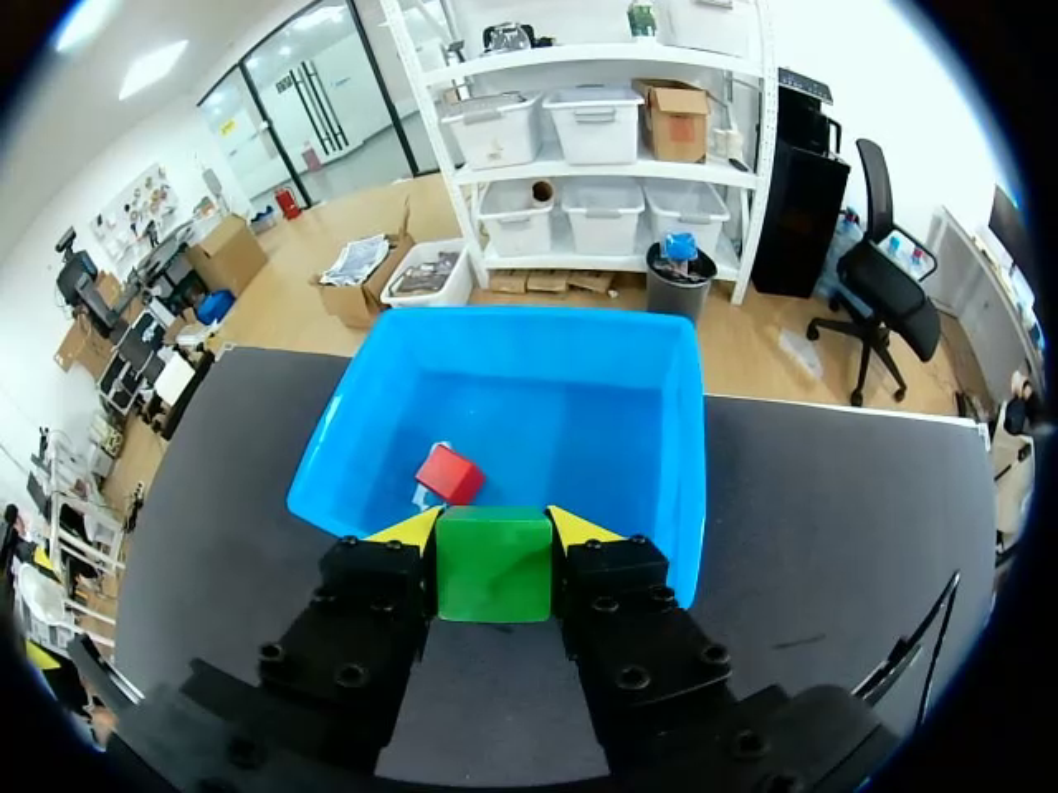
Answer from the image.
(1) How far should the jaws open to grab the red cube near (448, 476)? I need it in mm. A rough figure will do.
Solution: 41
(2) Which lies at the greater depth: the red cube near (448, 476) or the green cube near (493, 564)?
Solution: red cube
